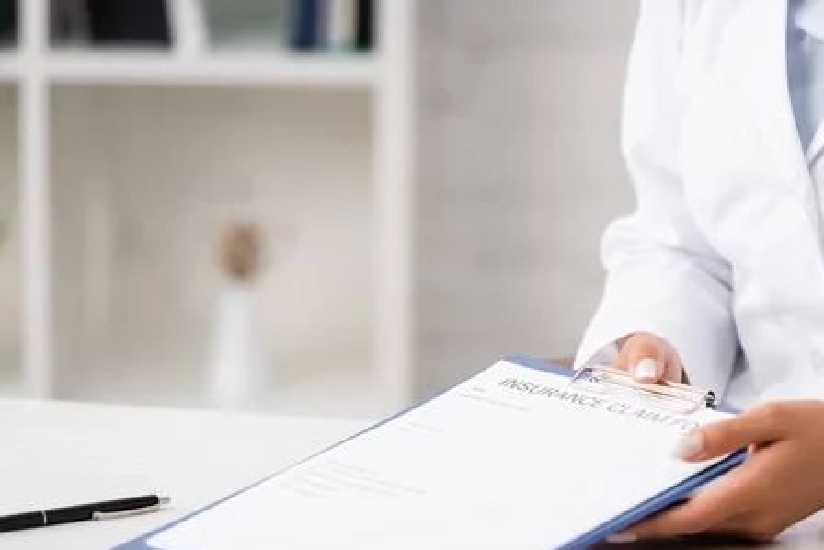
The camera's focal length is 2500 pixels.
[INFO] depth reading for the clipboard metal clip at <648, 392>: 5.4 feet
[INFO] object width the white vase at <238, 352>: 0.2 feet
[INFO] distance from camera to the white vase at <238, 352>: 10.4 feet
